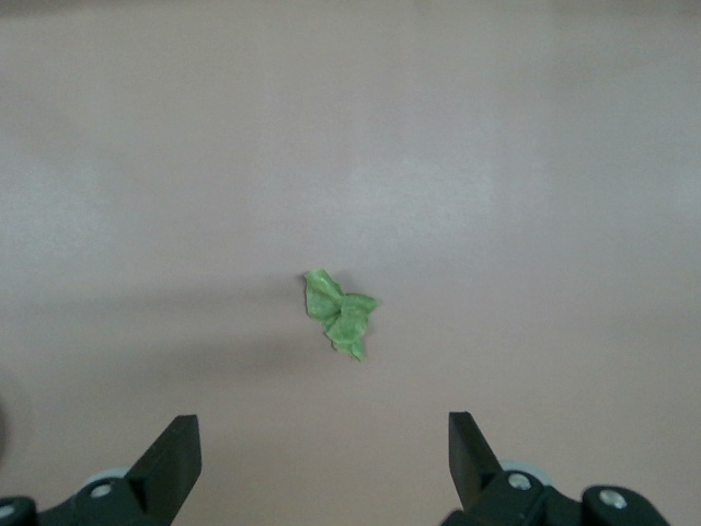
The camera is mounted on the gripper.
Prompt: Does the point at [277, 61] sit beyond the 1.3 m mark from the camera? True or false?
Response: false

